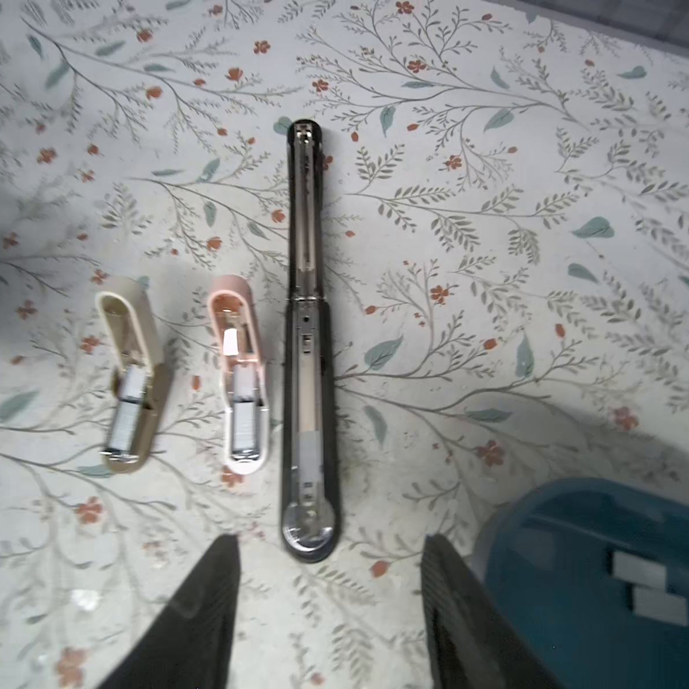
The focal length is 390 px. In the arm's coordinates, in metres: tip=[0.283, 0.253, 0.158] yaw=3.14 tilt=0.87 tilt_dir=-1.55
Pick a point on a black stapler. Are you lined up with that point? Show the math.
Black stapler: pixel (307, 357)
Where the gripper would land, going straight down: (333, 530)
Error right in the image ≈ -0.015 m
Error up in the image ≈ 0.090 m
Image right, in the arm's axes = (cos(yaw), sin(yaw)) = (cos(3.14), sin(3.14)) = (-1.000, 0.002)
Image up, in the arm's axes = (-sin(yaw), cos(yaw)) = (-0.002, -1.000)
Move = error right × image right + error up × image up = -0.015 × (-1.000, 0.002) + 0.090 × (-0.002, -1.000) = (0.015, -0.090) m
Goal = tip + move = (0.283, 0.253) + (0.015, -0.090) = (0.298, 0.163) m
Length of the move = √(0.015² + (-0.090)²) = 0.091 m
Lined up (within 0.02 m)? 0.091 ≥ 0.02, so no
